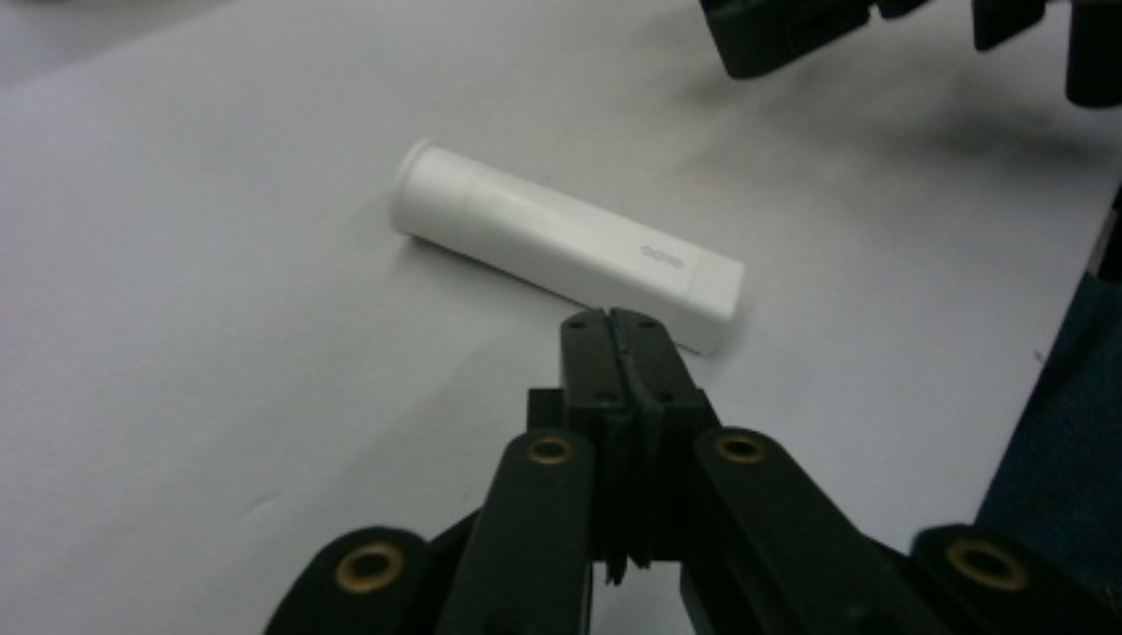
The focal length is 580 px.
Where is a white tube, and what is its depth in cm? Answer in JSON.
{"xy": [535, 231], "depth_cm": 14.1}
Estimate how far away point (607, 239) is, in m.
0.14
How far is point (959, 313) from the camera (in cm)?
16.7
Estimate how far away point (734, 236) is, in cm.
17.4
